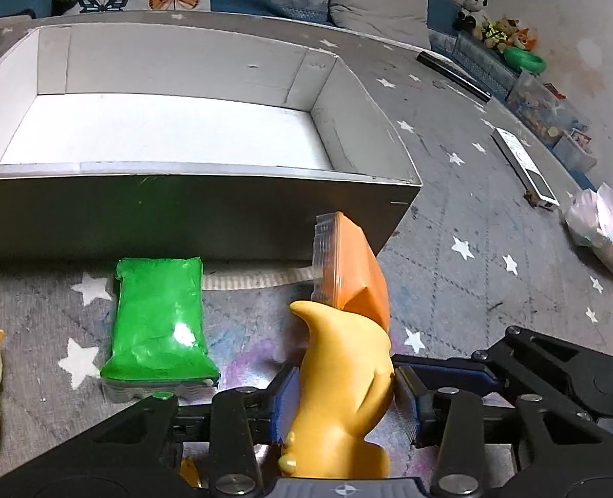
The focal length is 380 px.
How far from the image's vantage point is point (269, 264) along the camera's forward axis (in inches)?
9.18

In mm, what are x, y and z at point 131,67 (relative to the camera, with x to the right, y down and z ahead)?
(-153, -157, 277)

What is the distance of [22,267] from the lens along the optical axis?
0.575 feet

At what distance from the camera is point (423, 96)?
51.4 centimetres

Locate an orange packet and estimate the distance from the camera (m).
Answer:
[352, 262], 0.187 m

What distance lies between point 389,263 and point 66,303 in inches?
8.30

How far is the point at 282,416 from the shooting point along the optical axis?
10.5 centimetres

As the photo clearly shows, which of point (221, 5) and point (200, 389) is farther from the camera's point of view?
point (221, 5)

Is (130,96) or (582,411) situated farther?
(130,96)

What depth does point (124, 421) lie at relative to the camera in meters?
0.079

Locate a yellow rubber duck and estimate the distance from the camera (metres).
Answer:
(341, 383), 0.144 metres

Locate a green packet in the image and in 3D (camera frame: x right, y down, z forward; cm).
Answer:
(159, 319), at (-6.7, 3.1, 16.2)

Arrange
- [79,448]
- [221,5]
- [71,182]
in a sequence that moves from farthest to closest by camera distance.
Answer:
[221,5] > [71,182] > [79,448]

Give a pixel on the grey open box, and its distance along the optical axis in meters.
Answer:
(180, 208), 0.176 meters

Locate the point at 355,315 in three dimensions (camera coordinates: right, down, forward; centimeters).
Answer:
(2.2, 2.9, 16.7)

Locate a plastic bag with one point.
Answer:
[607,232]

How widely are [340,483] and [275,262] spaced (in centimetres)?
18.3

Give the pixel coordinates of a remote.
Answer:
(523,159)

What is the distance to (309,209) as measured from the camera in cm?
20.2

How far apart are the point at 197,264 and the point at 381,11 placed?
2058 millimetres

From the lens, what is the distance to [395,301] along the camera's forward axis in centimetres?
24.6

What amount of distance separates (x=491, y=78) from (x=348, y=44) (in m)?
1.803

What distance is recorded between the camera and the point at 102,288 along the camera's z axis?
18.6cm
